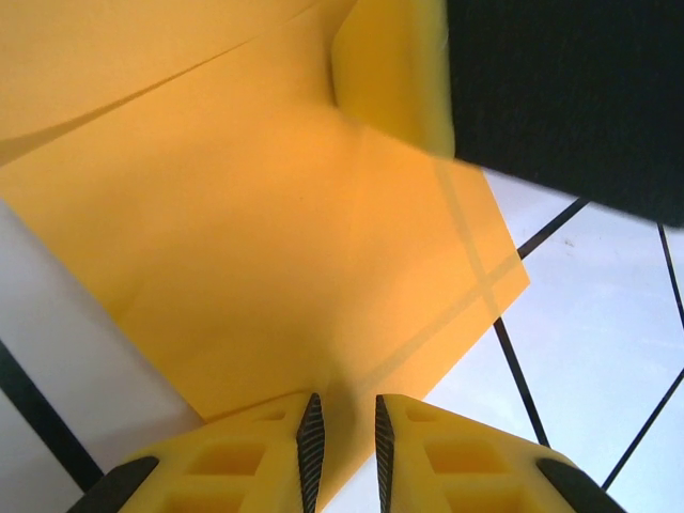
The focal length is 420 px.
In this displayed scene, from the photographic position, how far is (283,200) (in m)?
0.09

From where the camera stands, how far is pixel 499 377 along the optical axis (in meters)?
0.12

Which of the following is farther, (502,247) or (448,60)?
(502,247)

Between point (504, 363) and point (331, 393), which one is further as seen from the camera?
point (504, 363)

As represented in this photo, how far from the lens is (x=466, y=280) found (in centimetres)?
11.7

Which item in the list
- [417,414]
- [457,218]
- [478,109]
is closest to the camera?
[478,109]

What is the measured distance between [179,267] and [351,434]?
0.182 feet

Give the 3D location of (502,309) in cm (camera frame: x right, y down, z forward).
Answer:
(4.8, 1.5, 12.5)

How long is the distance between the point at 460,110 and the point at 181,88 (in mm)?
52

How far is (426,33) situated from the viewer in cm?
6.0

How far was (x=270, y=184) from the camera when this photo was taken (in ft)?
0.29

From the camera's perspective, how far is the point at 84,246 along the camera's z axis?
0.07 m

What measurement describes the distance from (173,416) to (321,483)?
3.8cm

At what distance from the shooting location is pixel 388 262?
0.341ft

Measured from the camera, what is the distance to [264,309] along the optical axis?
0.09 metres

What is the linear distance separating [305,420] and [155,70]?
70 millimetres

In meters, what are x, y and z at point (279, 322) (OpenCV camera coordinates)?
(-0.013, 0.013, 0.090)

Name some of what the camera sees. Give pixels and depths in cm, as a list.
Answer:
- sheet [267,246]: 8.8 cm
